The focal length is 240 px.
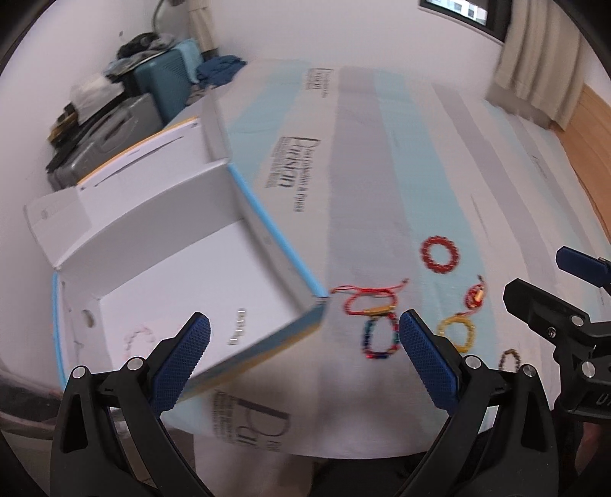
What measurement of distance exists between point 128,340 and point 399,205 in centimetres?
52.6

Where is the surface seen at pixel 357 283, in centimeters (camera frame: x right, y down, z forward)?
(7.7, 4.6, 32.8)

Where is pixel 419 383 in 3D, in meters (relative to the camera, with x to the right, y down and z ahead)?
(0.156, 0.178, 0.250)

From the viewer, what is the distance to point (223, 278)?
33.0cm

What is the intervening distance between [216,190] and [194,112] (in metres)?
0.598

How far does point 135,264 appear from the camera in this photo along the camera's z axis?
1.031 ft

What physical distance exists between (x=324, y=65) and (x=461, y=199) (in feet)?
2.805

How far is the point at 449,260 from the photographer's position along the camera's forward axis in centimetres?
34.6

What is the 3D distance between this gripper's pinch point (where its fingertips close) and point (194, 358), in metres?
0.065

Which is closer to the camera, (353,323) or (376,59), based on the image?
(353,323)

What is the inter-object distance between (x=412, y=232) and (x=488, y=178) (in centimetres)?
38.9

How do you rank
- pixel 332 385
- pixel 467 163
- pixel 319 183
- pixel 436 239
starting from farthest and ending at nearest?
pixel 467 163 > pixel 319 183 > pixel 436 239 > pixel 332 385

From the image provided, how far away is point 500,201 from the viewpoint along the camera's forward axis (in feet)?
1.436

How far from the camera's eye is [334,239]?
14.55 inches

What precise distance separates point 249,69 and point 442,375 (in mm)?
1199

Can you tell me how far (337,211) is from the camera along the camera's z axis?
40.3 centimetres

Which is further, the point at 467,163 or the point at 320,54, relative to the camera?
the point at 320,54

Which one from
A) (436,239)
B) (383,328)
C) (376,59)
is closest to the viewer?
(383,328)

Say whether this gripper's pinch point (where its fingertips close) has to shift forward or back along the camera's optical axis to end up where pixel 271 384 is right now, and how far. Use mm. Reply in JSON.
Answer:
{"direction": "forward", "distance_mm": 125}

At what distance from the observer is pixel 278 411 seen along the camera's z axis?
23.8cm

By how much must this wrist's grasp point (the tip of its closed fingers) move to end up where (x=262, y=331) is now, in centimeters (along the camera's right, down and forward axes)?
(-5.2, 7.0, 16.0)

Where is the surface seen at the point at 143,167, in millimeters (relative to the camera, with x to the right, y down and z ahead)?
(-353, -185, 407)

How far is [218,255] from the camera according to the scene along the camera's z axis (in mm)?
351

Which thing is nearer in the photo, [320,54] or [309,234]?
[309,234]

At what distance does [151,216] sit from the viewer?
10.96 inches

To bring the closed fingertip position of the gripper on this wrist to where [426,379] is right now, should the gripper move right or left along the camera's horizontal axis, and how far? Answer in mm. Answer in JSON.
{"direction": "right", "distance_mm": 51}

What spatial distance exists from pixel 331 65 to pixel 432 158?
702 millimetres
